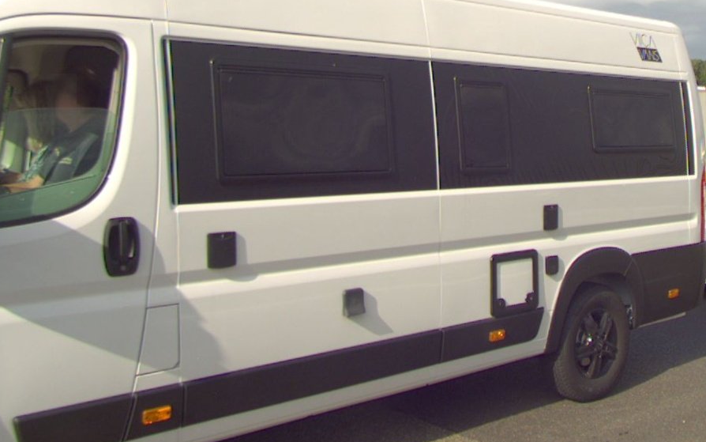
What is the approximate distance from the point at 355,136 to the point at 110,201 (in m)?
1.38

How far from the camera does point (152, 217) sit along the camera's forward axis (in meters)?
3.23

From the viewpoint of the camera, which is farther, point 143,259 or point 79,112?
point 79,112

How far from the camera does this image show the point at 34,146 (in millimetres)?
2996

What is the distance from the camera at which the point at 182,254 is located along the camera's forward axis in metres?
3.29

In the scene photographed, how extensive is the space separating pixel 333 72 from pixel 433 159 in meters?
0.71

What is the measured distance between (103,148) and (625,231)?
334cm

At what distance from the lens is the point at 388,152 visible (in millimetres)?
3868

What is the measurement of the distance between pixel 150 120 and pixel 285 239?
2.53 feet

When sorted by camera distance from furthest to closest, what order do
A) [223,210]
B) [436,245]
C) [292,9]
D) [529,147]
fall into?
1. [529,147]
2. [436,245]
3. [292,9]
4. [223,210]

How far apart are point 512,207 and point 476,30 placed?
3.22ft

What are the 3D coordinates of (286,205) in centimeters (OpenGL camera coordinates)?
(-29, 7, -356)

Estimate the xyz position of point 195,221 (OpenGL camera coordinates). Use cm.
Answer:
(-65, 0, -334)

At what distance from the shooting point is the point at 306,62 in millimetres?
3617

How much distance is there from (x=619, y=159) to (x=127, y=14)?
10.3ft

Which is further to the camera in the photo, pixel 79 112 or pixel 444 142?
pixel 444 142

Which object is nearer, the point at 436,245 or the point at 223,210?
the point at 223,210

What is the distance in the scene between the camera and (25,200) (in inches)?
117

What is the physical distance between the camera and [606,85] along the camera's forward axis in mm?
4871

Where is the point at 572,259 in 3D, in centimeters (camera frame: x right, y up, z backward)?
(134, -23, -470)

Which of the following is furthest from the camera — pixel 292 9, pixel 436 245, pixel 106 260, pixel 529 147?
pixel 529 147

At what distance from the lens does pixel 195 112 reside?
10.9 feet

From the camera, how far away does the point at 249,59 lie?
347 cm
